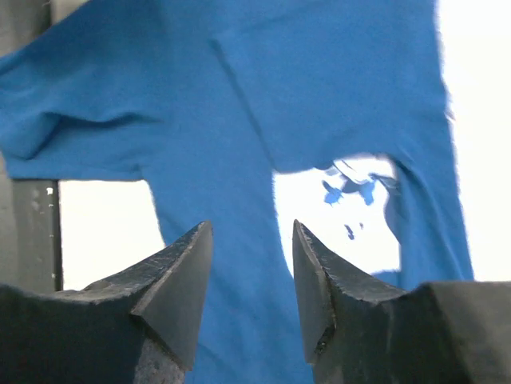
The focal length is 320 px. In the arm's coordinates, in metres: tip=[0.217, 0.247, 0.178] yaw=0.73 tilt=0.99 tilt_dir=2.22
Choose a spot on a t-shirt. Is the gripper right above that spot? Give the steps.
T-shirt: at (194, 98)
Spot straight below the gripper: (237, 227)
Gap right in the image ≈ -0.045 m
Gap up in the image ≈ 0.129 m
Image right, in the arm's axes = (cos(yaw), sin(yaw)) = (cos(0.73), sin(0.73)) = (0.745, 0.667)
Image up, in the arm's axes = (-sin(yaw), cos(yaw)) = (-0.667, 0.745)
Move = gap right × image right + gap up × image up = -0.045 × (0.745, 0.667) + 0.129 × (-0.667, 0.745) = (-0.120, 0.066) m
New position = tip + move = (0.217, 0.247) + (-0.120, 0.066) = (0.097, 0.313) m
Distance to move = √((-0.120)² + 0.066²) = 0.137 m
Lined up (within 0.02 m)? 0.137 ≥ 0.02, so no
